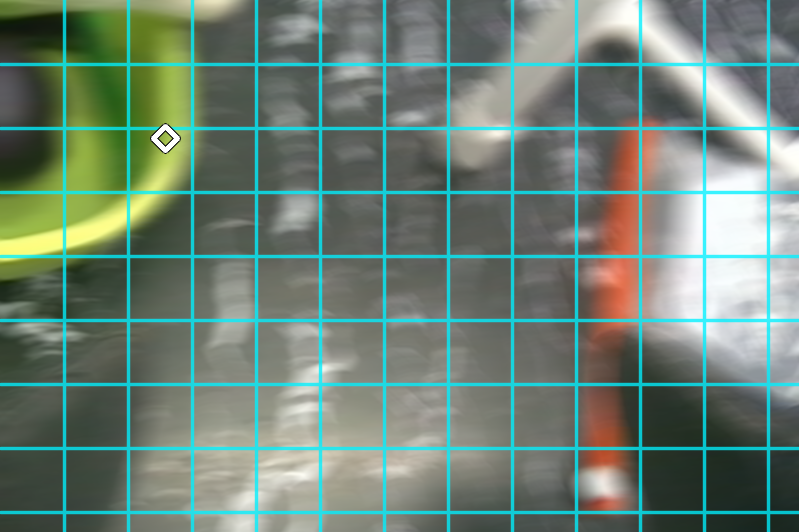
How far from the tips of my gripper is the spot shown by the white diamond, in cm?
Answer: 21.0
